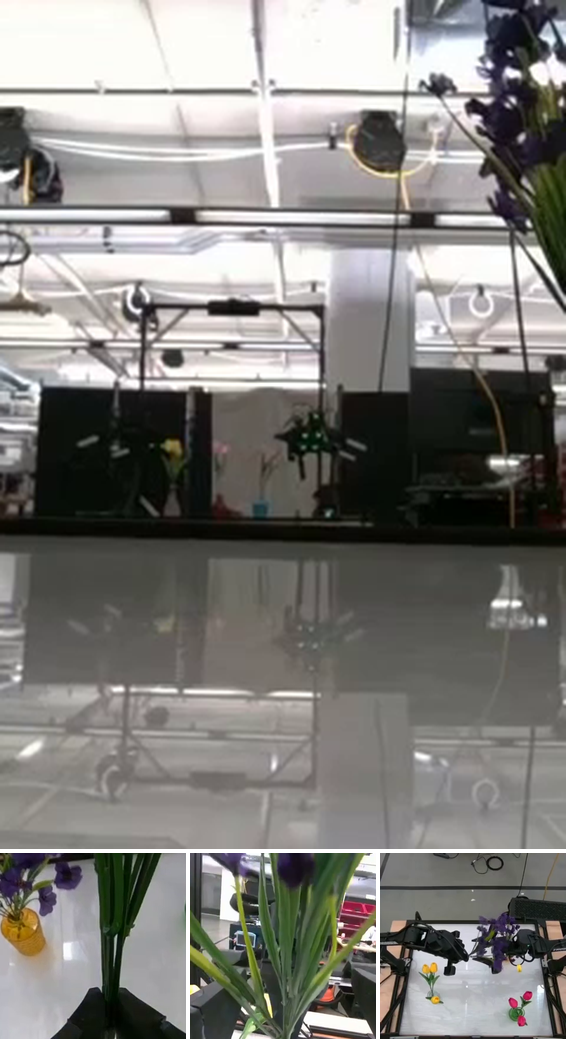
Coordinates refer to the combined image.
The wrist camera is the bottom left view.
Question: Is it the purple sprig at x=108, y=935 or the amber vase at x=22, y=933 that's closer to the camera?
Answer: the purple sprig

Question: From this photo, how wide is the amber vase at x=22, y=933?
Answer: about 66 millimetres

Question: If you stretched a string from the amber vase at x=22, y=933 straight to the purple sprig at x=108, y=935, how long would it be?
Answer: about 364 millimetres

